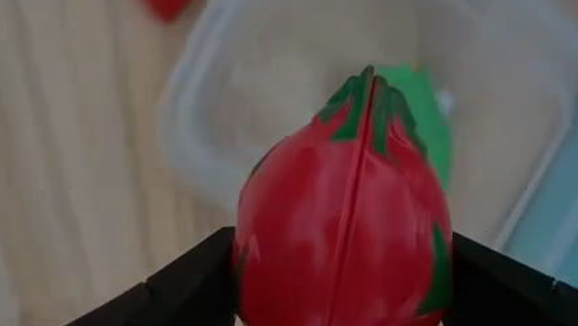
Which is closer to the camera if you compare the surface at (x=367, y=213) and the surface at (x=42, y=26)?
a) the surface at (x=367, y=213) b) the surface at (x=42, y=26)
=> a
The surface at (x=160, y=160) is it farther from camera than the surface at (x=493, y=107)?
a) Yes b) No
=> b
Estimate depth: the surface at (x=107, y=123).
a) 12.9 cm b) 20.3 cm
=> b
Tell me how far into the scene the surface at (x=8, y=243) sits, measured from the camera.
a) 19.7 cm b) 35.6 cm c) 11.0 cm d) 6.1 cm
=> a
